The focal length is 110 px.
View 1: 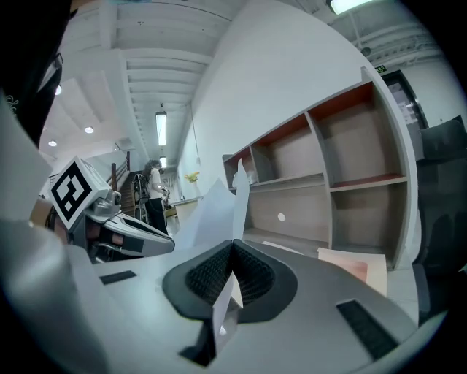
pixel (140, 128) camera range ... 2.04 metres
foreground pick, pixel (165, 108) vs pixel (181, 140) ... Pixel (165, 108)
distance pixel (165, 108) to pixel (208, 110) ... 1.42 metres
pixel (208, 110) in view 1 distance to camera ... 1.20 metres
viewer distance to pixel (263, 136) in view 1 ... 0.47 metres
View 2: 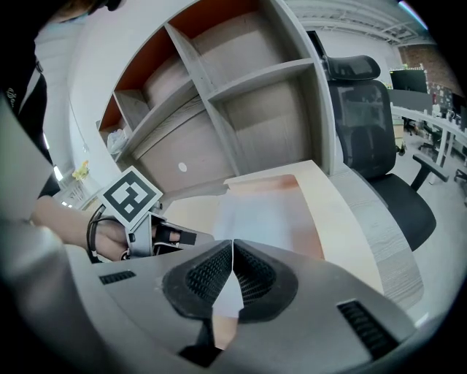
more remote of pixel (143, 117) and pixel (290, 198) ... Pixel (143, 117)
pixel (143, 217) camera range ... 0.11 metres
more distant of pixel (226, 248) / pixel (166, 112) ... Pixel (166, 112)
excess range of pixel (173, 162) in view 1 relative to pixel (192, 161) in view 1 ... 1.55 metres
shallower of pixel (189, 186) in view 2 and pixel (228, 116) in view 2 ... Pixel (228, 116) in view 2
